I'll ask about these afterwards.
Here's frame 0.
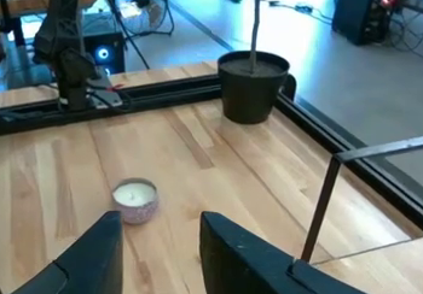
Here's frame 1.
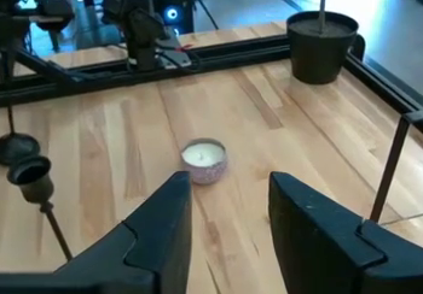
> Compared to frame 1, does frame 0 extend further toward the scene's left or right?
right
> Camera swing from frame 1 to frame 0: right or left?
right
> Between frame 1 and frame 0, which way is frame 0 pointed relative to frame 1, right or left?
right
